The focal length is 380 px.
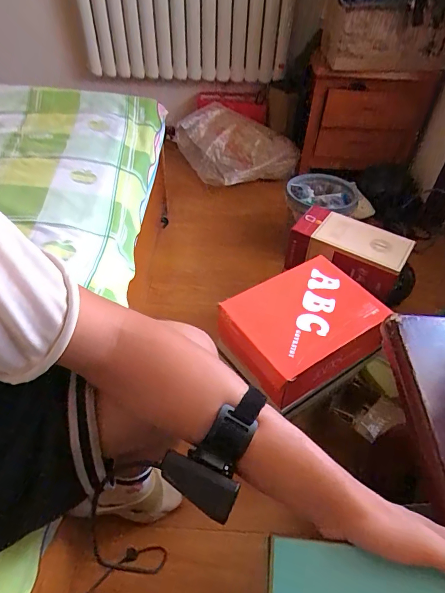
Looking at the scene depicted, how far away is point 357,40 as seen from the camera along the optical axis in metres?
1.239

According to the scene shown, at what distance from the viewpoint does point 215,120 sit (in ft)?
5.492

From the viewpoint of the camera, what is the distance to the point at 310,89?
1529 mm

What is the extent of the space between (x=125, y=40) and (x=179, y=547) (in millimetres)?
1881

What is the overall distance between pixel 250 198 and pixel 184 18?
2.440 ft

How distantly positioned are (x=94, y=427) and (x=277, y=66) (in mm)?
1723

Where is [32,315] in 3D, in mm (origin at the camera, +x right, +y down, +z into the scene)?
(-138, 14, 279)

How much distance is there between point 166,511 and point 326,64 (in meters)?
1.514

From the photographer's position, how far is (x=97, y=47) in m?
1.690

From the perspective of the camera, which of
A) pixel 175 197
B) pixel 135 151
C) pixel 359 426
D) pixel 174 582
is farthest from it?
pixel 175 197

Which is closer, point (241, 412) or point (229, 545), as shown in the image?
point (241, 412)

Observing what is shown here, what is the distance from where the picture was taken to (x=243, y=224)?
153.3 cm

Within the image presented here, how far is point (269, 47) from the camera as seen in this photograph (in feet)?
5.121

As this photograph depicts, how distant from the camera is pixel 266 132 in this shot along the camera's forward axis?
5.301ft

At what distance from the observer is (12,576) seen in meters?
0.463

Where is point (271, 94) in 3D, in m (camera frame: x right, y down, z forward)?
(0.227, -0.937, 1.783)

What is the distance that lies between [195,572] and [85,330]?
0.698 m

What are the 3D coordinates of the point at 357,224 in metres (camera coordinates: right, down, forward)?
(0.336, -0.180, 0.960)

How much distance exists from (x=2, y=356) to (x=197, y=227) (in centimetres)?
130.3

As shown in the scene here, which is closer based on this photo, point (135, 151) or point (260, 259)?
point (135, 151)

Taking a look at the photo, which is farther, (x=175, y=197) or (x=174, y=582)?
(x=175, y=197)

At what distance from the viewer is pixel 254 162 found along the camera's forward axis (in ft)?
5.508

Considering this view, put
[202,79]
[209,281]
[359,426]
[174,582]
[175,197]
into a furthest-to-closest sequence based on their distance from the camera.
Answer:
[202,79] → [175,197] → [209,281] → [359,426] → [174,582]
